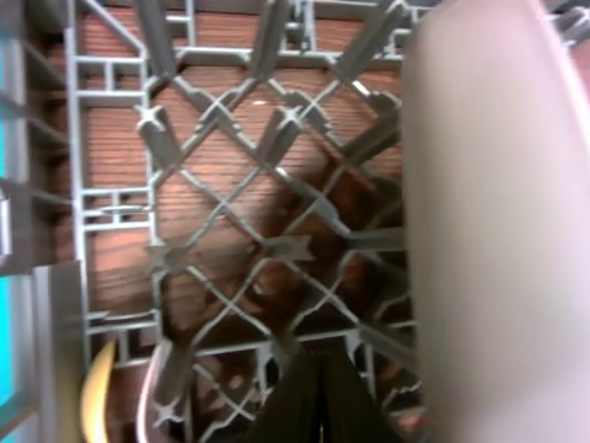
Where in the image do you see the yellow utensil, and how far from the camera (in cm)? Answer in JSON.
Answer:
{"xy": [96, 393], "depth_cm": 18.3}

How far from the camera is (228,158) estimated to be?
241mm

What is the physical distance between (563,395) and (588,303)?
0.056 feet

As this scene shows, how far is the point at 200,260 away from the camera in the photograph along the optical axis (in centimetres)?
23.1

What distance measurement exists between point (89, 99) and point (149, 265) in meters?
0.094

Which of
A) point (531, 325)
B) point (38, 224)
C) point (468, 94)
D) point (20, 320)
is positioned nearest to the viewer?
point (531, 325)

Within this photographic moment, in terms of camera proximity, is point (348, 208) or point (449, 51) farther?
point (348, 208)

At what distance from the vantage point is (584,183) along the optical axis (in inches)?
2.82

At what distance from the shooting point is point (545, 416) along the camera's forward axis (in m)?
0.070

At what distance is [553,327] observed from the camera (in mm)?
70

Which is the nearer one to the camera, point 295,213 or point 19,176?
point 19,176

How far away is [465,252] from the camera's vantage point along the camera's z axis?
3.41 inches

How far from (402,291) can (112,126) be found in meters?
0.192

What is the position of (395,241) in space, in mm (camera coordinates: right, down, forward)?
(50, 10, 196)

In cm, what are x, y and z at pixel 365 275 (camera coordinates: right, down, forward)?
(4.5, 3.4, 25.0)

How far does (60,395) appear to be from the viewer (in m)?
0.169

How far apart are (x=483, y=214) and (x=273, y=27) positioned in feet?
0.459

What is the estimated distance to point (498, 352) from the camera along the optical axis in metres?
0.077
